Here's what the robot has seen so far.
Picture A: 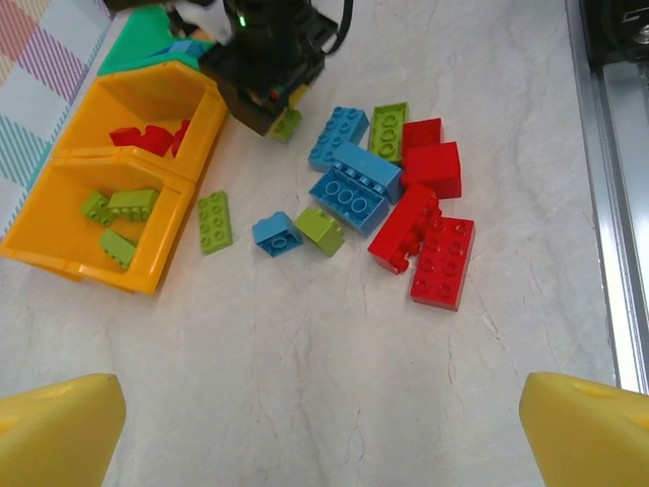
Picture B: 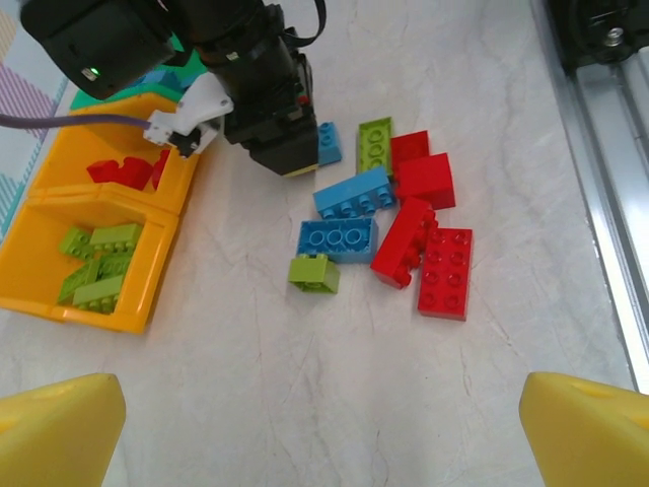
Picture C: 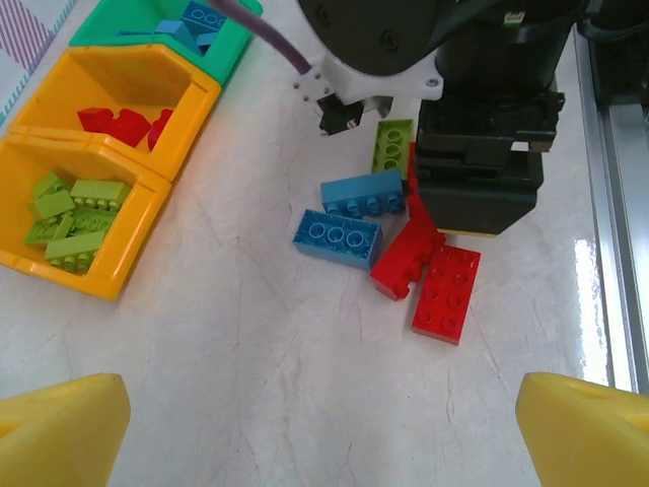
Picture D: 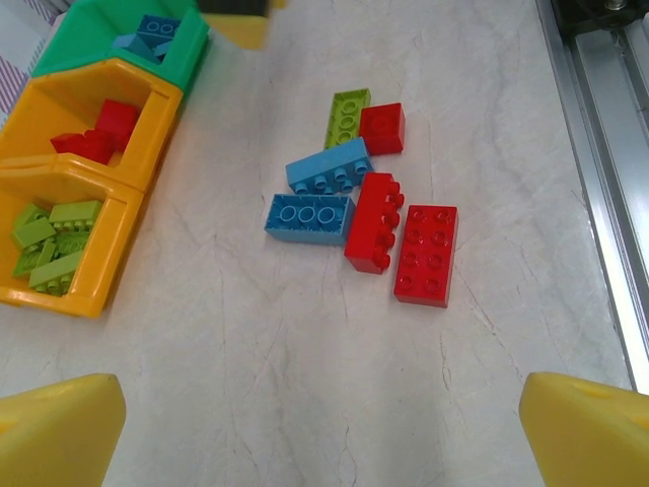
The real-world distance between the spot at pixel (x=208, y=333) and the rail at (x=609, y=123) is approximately 32.2 centimetres.
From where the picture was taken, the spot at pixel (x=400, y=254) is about 25.9 centimetres away.
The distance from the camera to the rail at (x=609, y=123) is 26.3 centimetres.
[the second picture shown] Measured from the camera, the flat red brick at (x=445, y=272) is 28.1 centimetres away.
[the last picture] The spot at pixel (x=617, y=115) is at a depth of 26.2 centimetres.
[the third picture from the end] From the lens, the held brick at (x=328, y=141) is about 36.7 centimetres away.
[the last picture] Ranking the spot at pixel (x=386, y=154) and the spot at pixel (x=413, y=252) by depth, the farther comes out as the spot at pixel (x=386, y=154).
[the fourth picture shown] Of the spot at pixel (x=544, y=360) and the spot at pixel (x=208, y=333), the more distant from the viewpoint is the spot at pixel (x=208, y=333).
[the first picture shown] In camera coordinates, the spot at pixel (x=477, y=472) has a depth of 23.8 centimetres.
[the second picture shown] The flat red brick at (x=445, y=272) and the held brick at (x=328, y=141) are 16.4 centimetres apart.
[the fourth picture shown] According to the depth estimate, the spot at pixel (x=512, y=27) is 32.2 centimetres from the camera.
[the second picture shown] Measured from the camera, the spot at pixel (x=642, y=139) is 28.4 centimetres away.
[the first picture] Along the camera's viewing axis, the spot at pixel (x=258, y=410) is 30.9 centimetres out.
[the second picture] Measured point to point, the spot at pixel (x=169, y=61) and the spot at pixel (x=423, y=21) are 28.0 centimetres apart.
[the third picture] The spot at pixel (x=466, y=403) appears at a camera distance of 25.5 centimetres.
